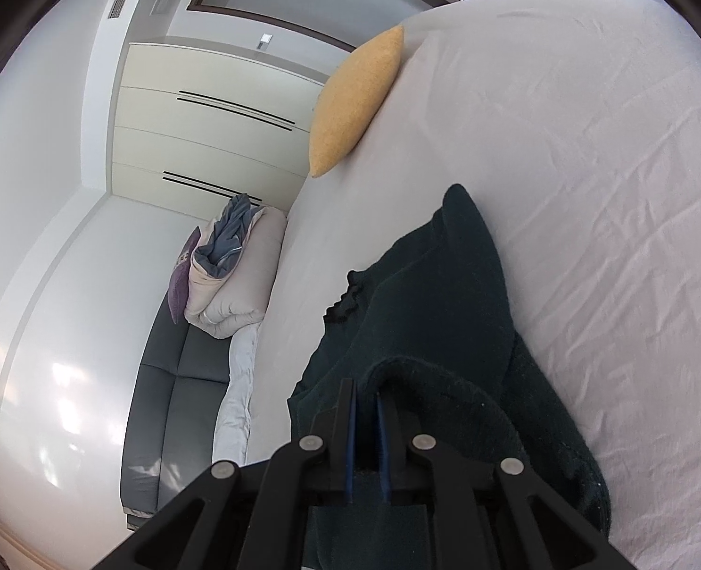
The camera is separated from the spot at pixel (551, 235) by 13.5 centimetres.
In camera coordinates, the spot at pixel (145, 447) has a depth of 103.1 centimetres.
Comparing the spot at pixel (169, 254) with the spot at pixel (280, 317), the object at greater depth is the spot at pixel (169, 254).
